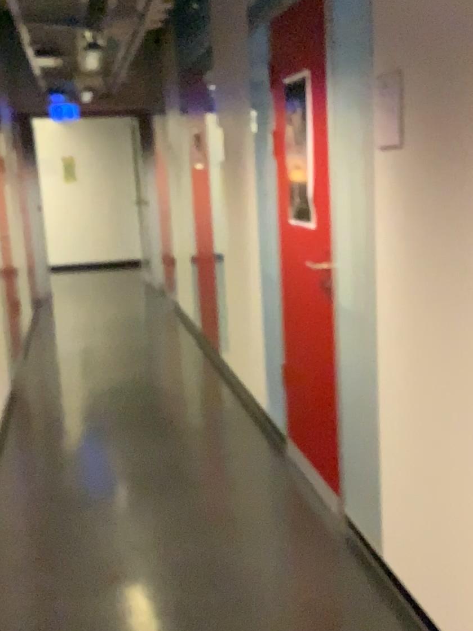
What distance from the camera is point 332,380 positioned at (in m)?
3.70

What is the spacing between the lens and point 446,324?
246 centimetres

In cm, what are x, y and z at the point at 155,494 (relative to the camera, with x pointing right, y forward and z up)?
(-37, 417, -82)

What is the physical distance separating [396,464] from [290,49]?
2.00m

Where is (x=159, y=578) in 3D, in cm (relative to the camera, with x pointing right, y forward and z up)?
(-28, 332, -96)

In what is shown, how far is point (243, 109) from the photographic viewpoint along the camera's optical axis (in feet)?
15.6

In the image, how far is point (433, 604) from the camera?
2.67 meters

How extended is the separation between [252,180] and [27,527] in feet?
6.54

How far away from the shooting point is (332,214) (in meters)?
3.47

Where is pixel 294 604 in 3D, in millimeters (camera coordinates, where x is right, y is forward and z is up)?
(198, 3074, -982)

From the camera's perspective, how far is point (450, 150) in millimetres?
2346

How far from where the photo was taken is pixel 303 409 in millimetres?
4011

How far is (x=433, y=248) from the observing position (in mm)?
2516

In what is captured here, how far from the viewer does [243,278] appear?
484cm
